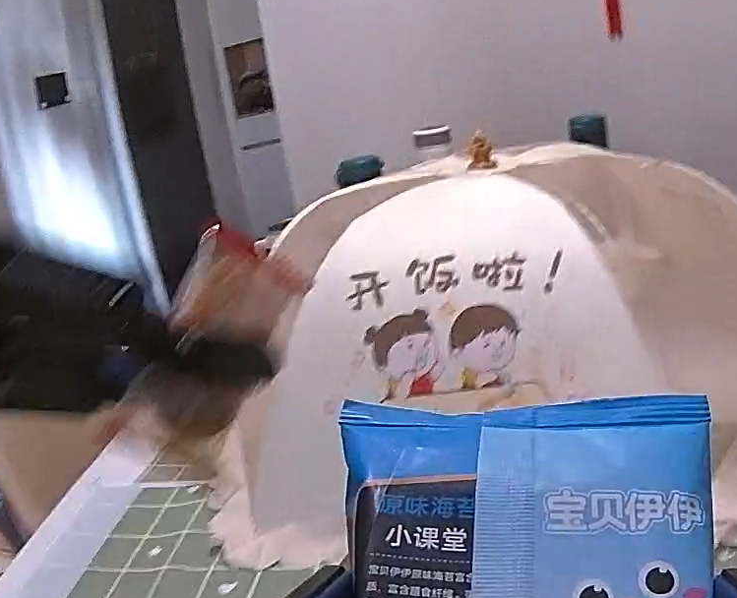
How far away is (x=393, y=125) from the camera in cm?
213.9

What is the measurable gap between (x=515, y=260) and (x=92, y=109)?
3181 millimetres

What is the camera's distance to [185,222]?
4.133 m

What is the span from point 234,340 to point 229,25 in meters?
4.438

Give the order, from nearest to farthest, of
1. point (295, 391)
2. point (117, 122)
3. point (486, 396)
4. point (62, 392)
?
point (62, 392) < point (486, 396) < point (295, 391) < point (117, 122)

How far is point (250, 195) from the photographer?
464.1 cm

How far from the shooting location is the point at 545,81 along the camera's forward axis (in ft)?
6.509

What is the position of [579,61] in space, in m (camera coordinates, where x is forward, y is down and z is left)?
(1.941, -0.686, -0.561)

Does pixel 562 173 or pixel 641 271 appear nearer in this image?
pixel 641 271

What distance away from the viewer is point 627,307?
1.795 ft

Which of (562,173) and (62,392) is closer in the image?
(62,392)

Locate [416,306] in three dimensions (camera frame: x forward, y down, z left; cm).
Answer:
(60.8, 0.6, -4.0)

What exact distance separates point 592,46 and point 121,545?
5.871 ft

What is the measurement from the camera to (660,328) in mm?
568

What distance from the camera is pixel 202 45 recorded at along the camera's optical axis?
434.0cm

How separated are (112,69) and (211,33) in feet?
3.508

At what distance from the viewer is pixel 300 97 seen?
7.148 ft
